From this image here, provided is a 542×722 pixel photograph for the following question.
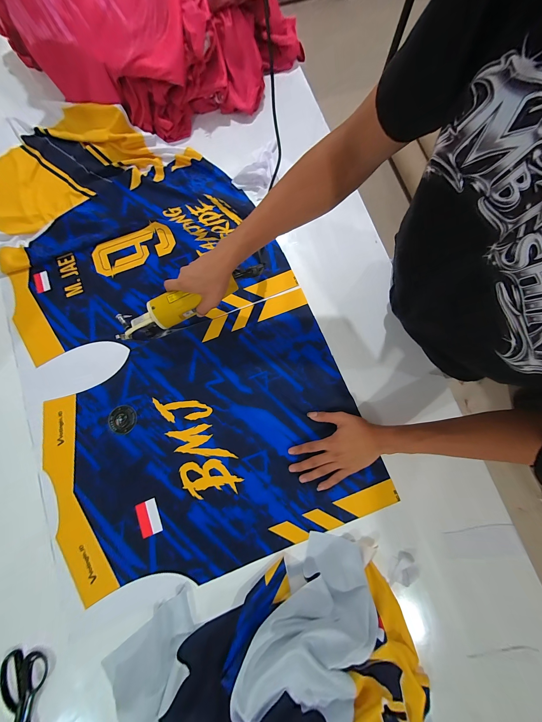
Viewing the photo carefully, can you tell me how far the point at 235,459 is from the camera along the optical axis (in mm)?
482

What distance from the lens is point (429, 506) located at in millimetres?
453

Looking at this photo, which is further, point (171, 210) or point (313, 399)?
point (171, 210)

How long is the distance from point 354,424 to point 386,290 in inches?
12.34

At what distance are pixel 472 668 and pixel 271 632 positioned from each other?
340 mm

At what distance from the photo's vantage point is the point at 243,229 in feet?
1.27

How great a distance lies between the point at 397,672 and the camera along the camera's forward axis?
384 mm

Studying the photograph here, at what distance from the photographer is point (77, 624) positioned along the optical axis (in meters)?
0.43

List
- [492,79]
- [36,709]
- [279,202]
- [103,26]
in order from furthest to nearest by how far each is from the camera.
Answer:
[103,26] → [36,709] → [279,202] → [492,79]

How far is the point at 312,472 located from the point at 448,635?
379 mm

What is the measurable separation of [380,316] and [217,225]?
17.46 inches

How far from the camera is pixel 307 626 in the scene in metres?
0.38

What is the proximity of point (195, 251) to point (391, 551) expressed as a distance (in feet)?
2.44

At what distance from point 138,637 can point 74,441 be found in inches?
14.80

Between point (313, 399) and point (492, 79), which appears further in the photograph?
point (313, 399)

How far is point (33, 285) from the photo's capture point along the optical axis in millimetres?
564

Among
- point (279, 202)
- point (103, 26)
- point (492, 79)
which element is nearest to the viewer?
point (492, 79)

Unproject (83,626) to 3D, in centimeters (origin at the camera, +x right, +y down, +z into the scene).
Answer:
(-33.6, 47.6, 43.2)

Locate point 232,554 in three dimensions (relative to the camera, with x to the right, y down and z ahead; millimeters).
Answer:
(-71, 357, 444)

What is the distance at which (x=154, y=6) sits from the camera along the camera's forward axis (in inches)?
20.41

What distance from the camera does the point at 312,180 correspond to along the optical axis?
1.112ft

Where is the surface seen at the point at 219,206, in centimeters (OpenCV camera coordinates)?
(-12.7, -38.0, 59.1)

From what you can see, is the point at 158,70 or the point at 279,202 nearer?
the point at 279,202
